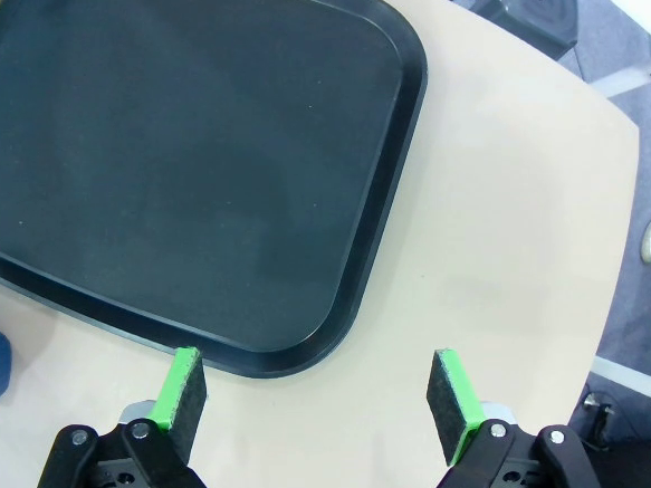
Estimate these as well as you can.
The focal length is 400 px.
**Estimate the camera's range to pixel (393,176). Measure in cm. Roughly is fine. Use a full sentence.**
Pixel (393,176) has a depth from the camera of 25 centimeters.

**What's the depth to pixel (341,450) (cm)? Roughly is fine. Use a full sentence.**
The camera sees pixel (341,450) at a depth of 26 centimeters.

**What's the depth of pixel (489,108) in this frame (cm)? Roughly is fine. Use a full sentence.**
The estimated depth of pixel (489,108) from the camera is 28 centimeters.

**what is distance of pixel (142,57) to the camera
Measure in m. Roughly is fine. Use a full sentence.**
Pixel (142,57) sits 0.23 meters from the camera.

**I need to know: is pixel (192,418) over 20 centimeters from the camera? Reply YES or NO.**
NO

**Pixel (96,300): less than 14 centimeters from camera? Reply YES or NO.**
NO

